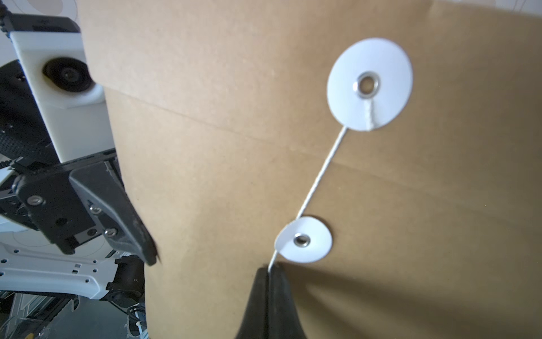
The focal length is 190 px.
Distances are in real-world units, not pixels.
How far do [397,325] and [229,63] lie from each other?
113mm

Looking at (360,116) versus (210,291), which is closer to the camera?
(360,116)

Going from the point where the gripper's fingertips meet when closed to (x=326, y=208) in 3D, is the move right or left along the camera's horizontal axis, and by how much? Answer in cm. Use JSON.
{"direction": "right", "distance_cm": 2.0}

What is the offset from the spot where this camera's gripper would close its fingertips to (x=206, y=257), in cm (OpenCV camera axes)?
(-3.3, -0.8, 0.1)

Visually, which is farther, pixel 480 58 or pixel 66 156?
pixel 66 156

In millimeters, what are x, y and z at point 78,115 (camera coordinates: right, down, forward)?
(-126, -33, 124)

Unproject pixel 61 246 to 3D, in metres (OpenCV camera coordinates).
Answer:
(-0.157, 0.055, 0.142)

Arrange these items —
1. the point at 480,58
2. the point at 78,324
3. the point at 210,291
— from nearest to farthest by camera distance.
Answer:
1. the point at 480,58
2. the point at 210,291
3. the point at 78,324

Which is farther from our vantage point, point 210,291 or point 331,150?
point 210,291

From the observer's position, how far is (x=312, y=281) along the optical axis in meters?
0.082

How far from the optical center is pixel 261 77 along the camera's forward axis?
0.198 ft

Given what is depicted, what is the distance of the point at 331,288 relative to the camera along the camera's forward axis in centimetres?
8.0

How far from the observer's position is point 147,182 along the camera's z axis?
0.094 meters

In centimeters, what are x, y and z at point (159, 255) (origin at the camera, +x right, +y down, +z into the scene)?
(-6.5, 4.7, 11.0)

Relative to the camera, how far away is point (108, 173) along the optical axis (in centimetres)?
12.9

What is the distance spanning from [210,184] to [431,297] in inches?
3.62

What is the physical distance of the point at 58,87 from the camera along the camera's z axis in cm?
10.7

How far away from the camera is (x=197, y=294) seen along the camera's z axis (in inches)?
4.26

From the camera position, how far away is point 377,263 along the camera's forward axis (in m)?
0.069

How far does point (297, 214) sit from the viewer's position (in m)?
0.074

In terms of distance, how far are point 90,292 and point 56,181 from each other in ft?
1.280

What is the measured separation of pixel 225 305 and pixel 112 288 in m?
0.441

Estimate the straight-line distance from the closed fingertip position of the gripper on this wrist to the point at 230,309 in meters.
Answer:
0.032

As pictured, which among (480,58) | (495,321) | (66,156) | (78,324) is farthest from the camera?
(78,324)

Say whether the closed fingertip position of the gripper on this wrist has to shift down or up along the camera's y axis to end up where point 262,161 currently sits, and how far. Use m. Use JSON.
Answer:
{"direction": "up", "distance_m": 0.053}

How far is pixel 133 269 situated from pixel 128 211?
0.430 meters

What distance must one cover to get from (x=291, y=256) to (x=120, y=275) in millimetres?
497
